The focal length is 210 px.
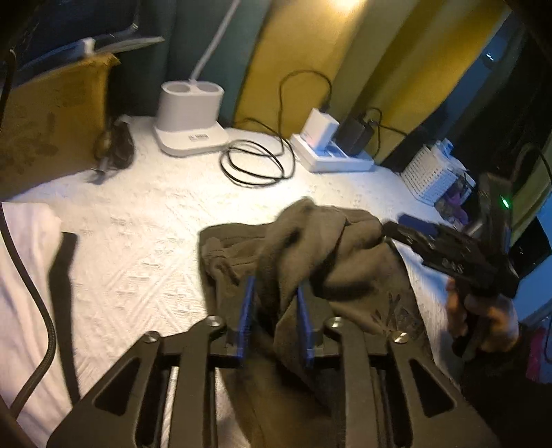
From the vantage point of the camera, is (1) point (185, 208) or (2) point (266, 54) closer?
(1) point (185, 208)

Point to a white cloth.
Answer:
(38,253)

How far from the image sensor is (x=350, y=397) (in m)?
0.041

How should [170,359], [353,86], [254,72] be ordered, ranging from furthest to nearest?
1. [353,86]
2. [254,72]
3. [170,359]

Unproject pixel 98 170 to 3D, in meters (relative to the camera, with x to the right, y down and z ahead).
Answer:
(-0.188, -0.061, 0.162)

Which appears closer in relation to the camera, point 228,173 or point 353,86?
point 228,173

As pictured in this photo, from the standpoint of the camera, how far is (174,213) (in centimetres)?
19.2

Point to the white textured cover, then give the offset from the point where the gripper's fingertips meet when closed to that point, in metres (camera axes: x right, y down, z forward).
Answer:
[145,248], offset (-0.112, -0.016, 0.029)

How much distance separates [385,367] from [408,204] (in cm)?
44.1

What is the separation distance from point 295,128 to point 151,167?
0.246 m

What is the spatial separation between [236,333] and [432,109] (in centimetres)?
46.5

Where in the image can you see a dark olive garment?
(311, 241)

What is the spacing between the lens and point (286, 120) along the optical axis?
1.091 feet

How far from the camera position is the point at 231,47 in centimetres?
20.3

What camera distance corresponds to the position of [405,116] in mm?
323

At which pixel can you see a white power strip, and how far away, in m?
[331,159], 0.330 m

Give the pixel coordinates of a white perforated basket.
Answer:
(431, 179)

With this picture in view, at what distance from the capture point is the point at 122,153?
195 millimetres

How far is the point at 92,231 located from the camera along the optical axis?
142 mm

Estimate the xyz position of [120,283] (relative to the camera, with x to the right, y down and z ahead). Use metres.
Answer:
(-0.123, 0.045, 0.132)

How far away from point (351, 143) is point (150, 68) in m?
0.354

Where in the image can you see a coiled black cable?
(255,165)

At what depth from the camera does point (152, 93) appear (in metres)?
0.230
